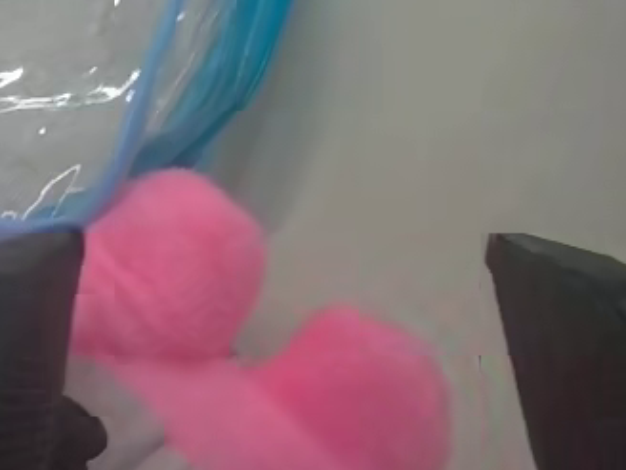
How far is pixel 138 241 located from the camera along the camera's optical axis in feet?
0.401

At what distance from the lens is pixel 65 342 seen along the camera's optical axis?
87 millimetres

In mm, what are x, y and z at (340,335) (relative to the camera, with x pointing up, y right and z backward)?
(-17, 4, -129)

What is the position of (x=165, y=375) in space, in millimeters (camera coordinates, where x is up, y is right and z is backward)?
(-22, -24, -119)

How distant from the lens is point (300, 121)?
7.47 inches

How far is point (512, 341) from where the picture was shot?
99mm

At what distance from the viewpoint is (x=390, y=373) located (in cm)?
12.6

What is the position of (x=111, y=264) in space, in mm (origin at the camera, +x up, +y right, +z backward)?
(-5, -33, -120)

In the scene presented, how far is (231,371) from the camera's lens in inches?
4.92

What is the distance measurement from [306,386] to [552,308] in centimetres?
4.9

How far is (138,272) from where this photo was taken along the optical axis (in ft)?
0.394

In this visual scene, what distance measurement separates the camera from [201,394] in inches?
4.69

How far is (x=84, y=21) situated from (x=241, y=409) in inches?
4.84

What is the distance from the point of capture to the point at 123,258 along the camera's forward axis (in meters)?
0.121
